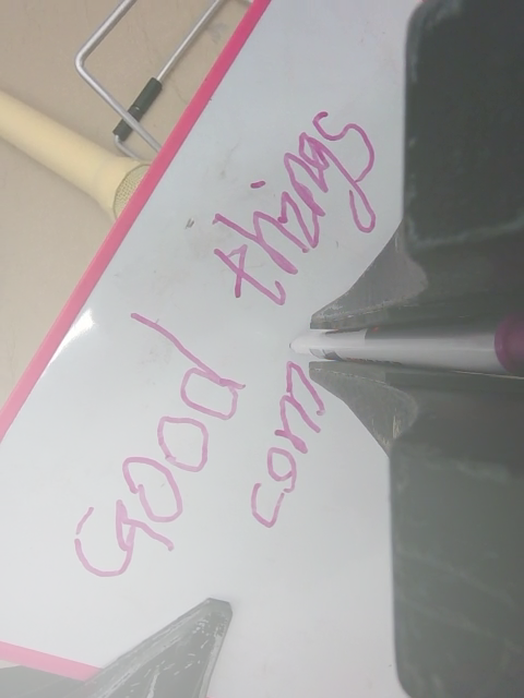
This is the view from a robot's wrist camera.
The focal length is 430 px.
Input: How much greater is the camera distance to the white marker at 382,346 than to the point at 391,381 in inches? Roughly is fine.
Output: 1 inch.
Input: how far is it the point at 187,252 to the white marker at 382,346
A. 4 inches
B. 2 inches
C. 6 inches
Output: A
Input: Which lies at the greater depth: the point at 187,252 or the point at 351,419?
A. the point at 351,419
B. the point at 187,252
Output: A
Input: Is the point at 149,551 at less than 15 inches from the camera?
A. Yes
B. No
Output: A
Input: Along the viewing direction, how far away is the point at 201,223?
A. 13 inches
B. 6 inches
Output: B
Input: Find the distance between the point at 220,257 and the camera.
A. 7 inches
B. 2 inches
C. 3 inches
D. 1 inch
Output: A
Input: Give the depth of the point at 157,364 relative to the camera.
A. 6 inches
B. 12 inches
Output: A
